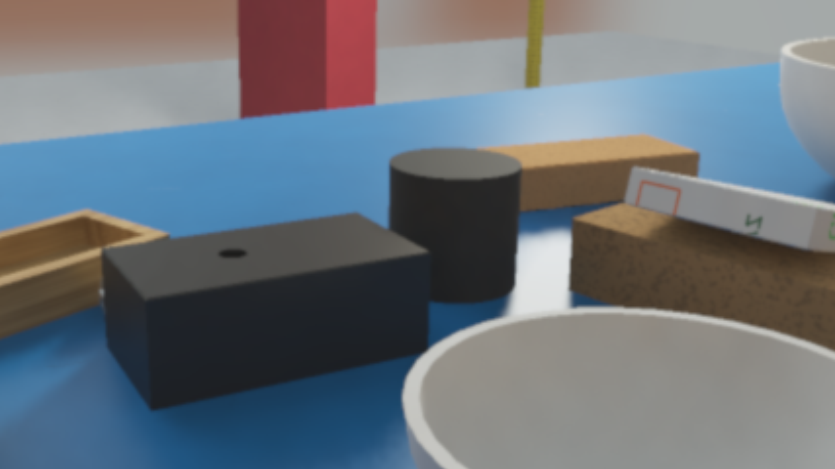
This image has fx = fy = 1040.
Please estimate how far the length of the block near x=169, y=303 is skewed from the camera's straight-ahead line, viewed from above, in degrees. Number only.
59
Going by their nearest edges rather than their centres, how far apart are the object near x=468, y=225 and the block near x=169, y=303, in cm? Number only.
1.6
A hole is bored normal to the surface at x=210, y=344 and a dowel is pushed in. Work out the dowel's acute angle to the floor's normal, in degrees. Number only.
90
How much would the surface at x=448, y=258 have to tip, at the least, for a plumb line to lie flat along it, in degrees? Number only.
0
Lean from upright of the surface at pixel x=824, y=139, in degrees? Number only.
27
